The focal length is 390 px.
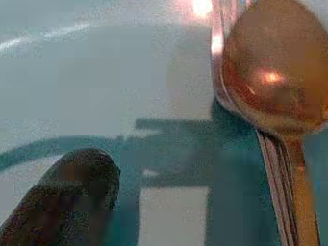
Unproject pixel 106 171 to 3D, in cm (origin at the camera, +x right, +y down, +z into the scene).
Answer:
(-1.3, 1.1, 9.3)

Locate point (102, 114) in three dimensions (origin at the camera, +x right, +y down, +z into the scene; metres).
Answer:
(-0.019, -0.003, 0.126)

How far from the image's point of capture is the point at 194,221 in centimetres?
10.8

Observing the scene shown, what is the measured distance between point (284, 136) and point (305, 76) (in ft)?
0.065

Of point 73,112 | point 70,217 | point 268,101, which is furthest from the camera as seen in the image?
point 73,112

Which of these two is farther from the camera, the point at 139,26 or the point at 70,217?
the point at 139,26

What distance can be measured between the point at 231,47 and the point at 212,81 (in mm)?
15

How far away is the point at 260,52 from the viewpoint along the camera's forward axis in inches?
4.45

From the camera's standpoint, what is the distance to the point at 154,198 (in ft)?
0.371

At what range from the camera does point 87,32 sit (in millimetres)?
137

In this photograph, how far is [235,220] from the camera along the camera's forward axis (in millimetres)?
107

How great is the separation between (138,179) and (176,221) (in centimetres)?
1.7

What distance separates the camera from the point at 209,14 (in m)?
0.137

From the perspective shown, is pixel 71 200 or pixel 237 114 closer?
pixel 71 200

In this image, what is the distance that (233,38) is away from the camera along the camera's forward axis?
11.8cm

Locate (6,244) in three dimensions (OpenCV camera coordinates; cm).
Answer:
(-2.6, 2.0, 6.7)

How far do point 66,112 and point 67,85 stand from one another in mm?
10

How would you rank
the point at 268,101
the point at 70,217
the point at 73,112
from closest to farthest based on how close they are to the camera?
the point at 70,217
the point at 268,101
the point at 73,112

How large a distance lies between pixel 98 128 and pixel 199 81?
0.036 m

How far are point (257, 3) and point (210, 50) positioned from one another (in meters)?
0.022

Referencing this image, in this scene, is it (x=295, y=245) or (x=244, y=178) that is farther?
(x=244, y=178)

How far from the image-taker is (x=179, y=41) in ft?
0.444

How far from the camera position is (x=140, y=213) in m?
0.111
